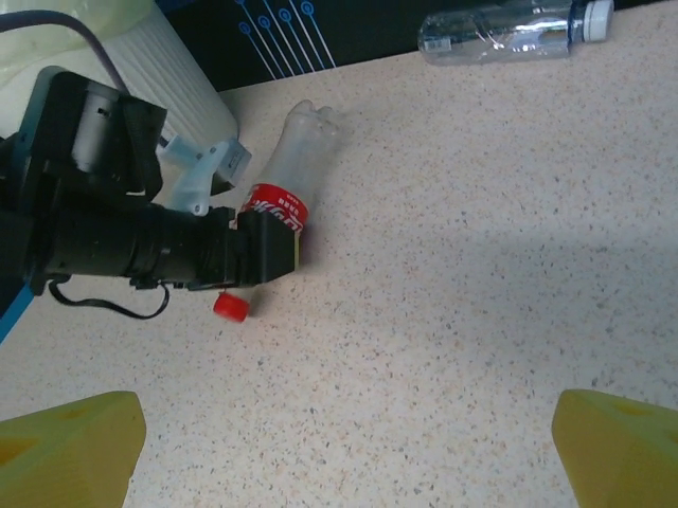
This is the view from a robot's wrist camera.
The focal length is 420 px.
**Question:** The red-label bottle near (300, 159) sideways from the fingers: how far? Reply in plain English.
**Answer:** 0.046 m to the left, roughly.

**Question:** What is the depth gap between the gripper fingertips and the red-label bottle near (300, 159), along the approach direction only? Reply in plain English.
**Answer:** About 0.372 m, forward only.

